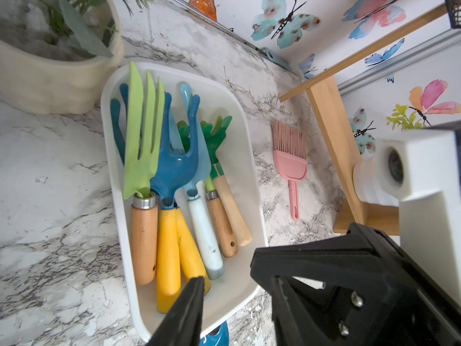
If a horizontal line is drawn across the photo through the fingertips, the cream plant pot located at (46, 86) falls above it.
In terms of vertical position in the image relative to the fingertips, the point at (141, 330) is further down.
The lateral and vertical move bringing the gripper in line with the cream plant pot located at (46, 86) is 0.133 metres left and 0.080 metres up.
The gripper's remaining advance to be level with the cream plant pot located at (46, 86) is 0.086 metres.
